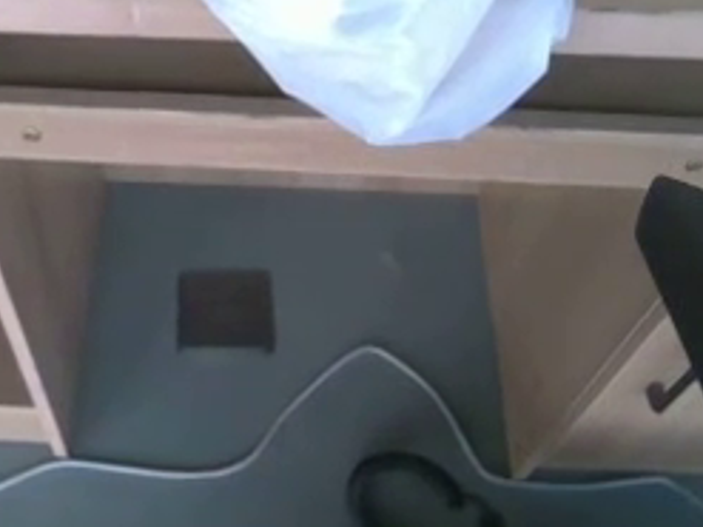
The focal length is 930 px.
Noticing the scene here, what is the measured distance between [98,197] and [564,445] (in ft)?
1.984

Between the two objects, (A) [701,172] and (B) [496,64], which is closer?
(B) [496,64]

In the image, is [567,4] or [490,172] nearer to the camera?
[567,4]

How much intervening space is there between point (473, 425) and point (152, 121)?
68.8cm

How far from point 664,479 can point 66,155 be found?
0.834 metres

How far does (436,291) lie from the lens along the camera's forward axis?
47.13 inches

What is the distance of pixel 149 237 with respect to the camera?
3.861 feet

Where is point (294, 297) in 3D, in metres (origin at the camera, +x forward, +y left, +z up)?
(1.163, 0.075, -0.043)

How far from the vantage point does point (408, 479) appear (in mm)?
1060

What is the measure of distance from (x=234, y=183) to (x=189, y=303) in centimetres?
19.2

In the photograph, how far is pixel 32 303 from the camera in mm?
794

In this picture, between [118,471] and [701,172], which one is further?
[118,471]

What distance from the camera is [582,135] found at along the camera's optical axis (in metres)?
0.555

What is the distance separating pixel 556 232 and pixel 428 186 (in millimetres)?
319

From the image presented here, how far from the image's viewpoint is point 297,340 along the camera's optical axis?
44.57 inches

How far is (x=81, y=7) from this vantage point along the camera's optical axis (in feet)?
1.406

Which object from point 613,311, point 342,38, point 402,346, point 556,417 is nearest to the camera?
point 342,38

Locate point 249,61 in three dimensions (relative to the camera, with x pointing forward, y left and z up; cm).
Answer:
(53.7, 6.0, 11.6)

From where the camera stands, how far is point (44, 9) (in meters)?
0.427

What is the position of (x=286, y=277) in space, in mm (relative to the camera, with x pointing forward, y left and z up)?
(1176, 86, -19)

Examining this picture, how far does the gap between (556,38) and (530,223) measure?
0.648 meters

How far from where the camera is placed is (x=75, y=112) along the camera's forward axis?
0.512m

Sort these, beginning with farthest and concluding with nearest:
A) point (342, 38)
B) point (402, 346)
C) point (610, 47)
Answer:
point (402, 346)
point (610, 47)
point (342, 38)
